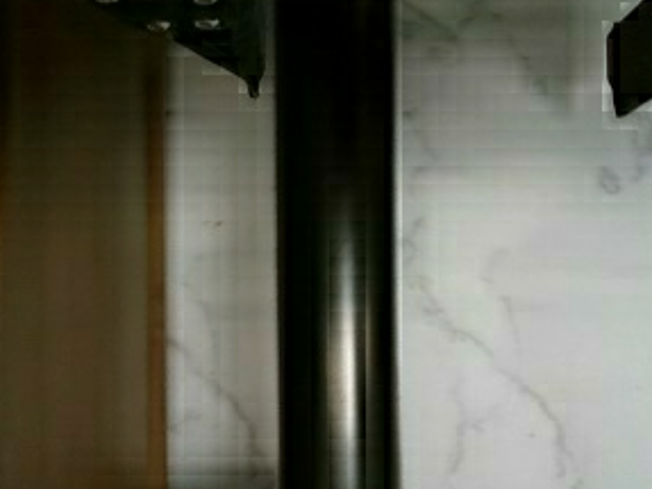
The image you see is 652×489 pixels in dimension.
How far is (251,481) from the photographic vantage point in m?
0.201

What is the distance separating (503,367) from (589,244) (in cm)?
4.1

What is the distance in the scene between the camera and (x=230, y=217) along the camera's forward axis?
20.0 centimetres

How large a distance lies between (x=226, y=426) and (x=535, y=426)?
0.086 metres

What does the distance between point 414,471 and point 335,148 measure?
119mm

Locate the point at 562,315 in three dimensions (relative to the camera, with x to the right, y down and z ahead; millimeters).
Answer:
(65, 19, 198)

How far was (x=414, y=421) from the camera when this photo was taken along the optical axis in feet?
0.654

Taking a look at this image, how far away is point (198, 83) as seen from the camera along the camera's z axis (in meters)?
0.200

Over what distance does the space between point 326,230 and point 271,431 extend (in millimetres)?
104

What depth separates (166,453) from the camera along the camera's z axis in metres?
0.199

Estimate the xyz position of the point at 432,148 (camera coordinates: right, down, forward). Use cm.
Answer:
(3.0, -2.7, 19.8)

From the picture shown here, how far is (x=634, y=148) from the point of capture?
0.197 meters

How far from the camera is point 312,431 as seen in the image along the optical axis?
0.376 ft

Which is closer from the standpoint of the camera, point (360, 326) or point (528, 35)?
point (360, 326)

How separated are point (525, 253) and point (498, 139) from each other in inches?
1.28

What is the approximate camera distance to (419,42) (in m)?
0.198

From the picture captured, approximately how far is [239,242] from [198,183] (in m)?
0.021

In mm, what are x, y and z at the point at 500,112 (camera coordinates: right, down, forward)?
(49, -37, 198)

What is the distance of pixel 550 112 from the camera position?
0.647 ft

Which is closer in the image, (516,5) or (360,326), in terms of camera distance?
(360,326)
